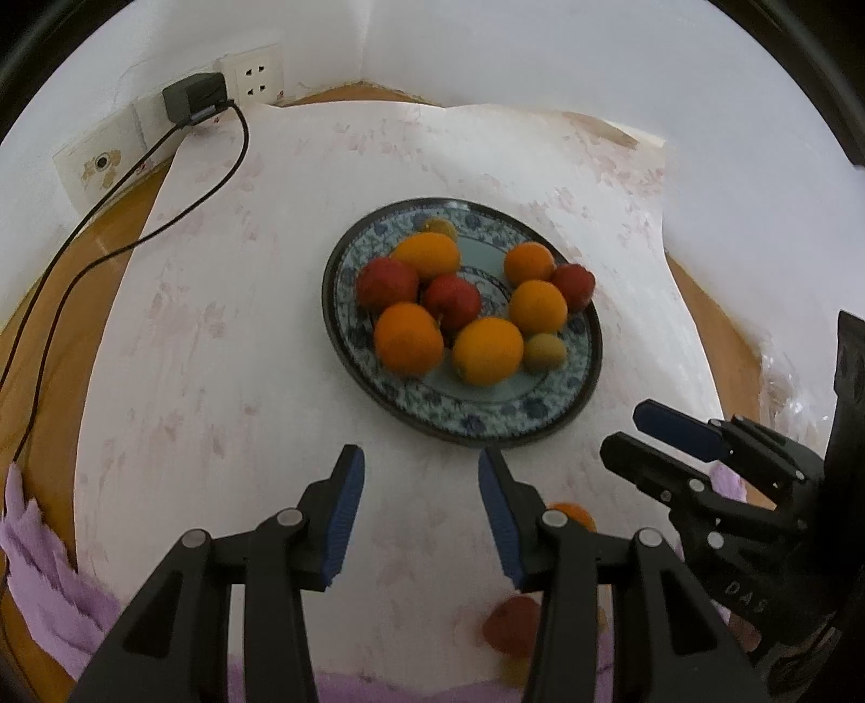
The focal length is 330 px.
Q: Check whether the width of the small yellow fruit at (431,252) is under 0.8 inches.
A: no
